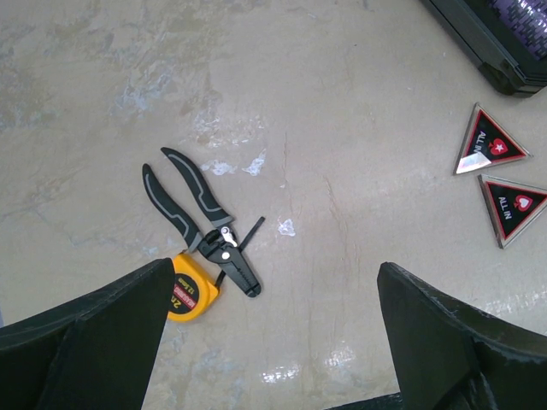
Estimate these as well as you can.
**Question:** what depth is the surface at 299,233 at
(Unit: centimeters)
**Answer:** 36.4 cm

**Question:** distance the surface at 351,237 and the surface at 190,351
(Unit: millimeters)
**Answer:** 203 mm

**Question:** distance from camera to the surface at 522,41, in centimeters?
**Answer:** 28.1 cm

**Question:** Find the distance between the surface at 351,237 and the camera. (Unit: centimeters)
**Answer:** 35.5 cm

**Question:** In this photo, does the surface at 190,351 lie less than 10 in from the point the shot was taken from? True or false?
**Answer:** false

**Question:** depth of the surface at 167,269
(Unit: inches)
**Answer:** 5.6 in

